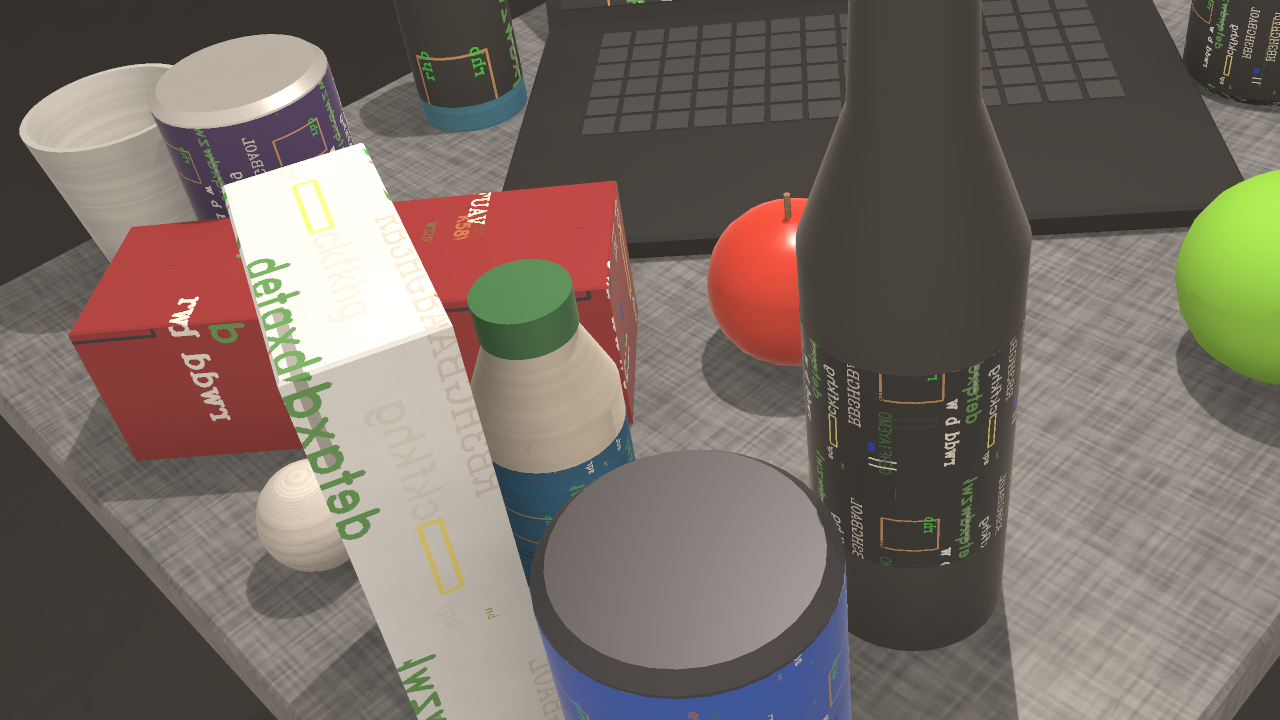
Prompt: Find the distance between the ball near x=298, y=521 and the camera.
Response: Relative to the camera, the ball near x=298, y=521 sits at a depth of 426 mm.

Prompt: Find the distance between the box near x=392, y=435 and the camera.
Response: Relative to the camera, the box near x=392, y=435 sits at a depth of 278 mm.

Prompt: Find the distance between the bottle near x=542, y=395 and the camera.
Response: Relative to the camera, the bottle near x=542, y=395 sits at a depth of 359 mm.

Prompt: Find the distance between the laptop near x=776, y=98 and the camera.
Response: Relative to the camera, the laptop near x=776, y=98 sits at a depth of 640 mm.

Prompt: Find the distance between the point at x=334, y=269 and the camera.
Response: Relative to the camera, the point at x=334, y=269 sits at a depth of 288 mm.

